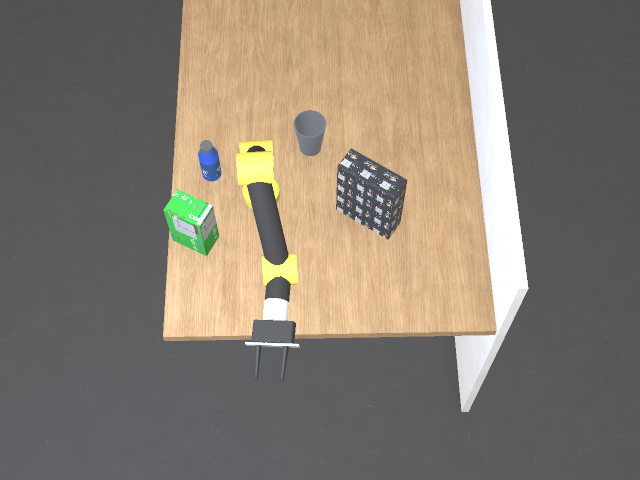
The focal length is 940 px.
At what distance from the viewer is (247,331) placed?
2.160 metres

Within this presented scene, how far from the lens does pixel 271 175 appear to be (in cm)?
195.0

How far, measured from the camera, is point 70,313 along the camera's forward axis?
2.842 metres

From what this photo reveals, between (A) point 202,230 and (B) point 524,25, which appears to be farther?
(B) point 524,25

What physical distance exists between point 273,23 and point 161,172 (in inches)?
28.92

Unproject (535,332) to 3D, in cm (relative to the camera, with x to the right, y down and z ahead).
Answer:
(64.6, 27.7, 281.4)

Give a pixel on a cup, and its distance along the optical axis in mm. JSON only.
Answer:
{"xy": [310, 131], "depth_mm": 2375}

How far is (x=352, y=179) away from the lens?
6.989 ft

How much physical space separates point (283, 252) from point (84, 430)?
1.021m

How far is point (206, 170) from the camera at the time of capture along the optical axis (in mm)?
2296

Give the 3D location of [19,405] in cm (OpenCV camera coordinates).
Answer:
(-86.8, 47.8, 271.2)

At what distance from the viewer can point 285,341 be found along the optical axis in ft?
6.539

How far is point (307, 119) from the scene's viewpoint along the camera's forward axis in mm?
2336

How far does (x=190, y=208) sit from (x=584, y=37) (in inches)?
71.93

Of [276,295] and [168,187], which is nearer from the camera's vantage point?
[276,295]

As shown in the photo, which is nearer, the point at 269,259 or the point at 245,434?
the point at 269,259

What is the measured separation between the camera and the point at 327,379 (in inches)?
108.16

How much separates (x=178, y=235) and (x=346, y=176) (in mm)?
425

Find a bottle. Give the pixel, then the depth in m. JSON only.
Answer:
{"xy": [209, 161], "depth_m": 2.260}
